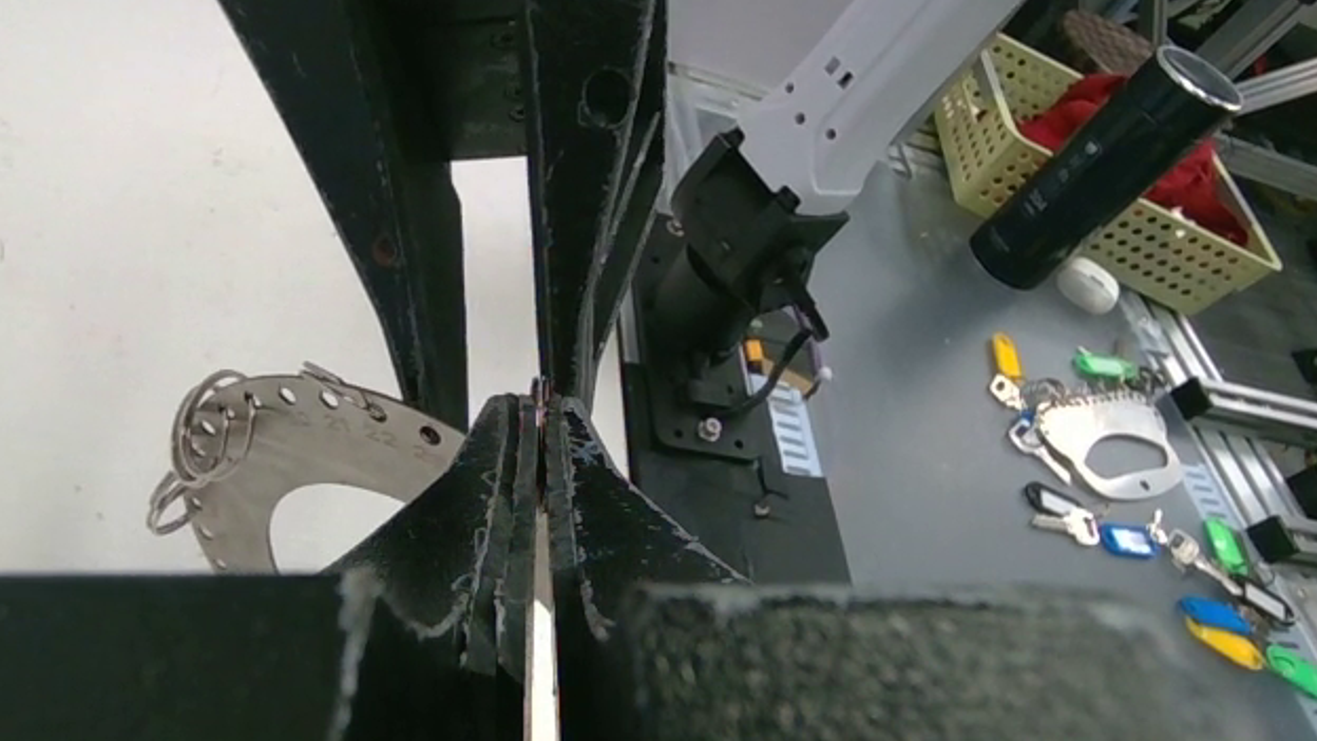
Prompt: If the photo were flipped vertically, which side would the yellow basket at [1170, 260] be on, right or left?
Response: Right

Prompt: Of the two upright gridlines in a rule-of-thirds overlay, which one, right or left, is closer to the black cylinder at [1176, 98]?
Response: Right

